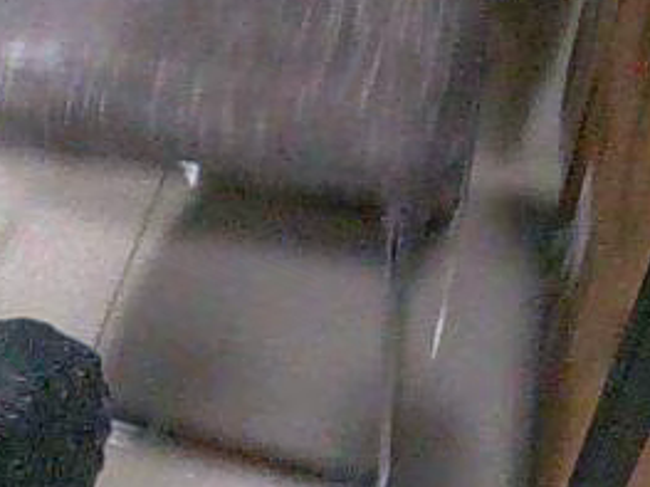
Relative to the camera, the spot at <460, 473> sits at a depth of 33.9 inches.
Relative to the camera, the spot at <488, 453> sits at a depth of 34.4 inches.
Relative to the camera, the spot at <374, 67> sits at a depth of 24.3 inches.
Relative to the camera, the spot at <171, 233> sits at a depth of 41.6 inches.
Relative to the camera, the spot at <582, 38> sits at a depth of 42.1 inches.
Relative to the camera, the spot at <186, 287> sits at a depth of 39.5 inches.
